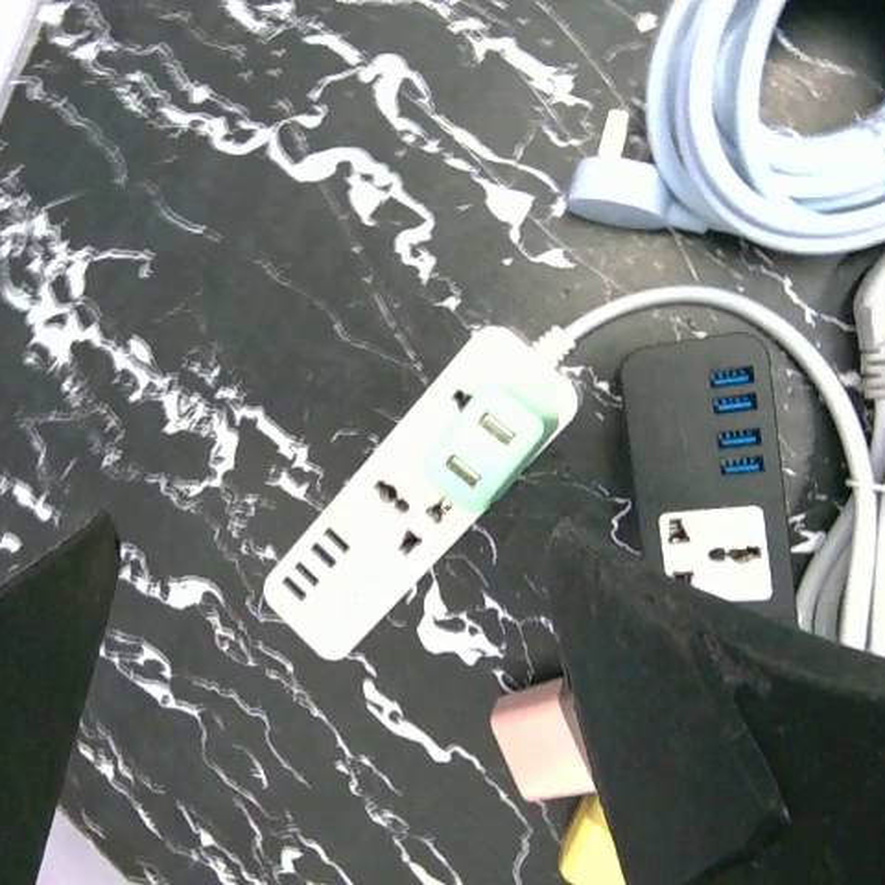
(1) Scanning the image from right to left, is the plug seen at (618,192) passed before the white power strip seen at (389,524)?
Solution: yes
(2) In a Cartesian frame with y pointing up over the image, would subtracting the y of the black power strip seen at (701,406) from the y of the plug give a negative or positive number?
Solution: positive
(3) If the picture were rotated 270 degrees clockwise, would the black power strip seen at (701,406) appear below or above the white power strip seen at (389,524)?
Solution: above
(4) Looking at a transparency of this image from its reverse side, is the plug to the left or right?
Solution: left
